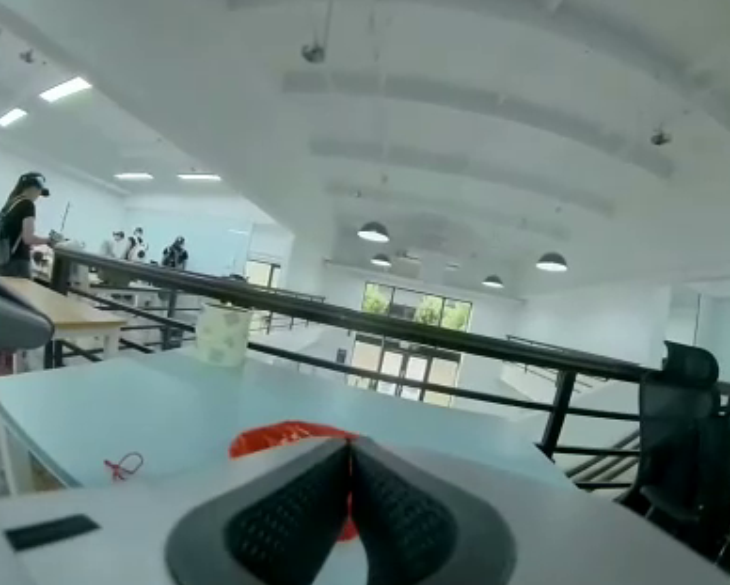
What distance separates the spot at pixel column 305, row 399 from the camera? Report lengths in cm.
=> 72.9 centimeters
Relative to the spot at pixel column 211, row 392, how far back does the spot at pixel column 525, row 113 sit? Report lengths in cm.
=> 228.4 centimeters
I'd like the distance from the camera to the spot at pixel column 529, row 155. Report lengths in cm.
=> 357.3 centimeters
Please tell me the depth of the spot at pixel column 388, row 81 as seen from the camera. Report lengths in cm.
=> 298.1 centimeters
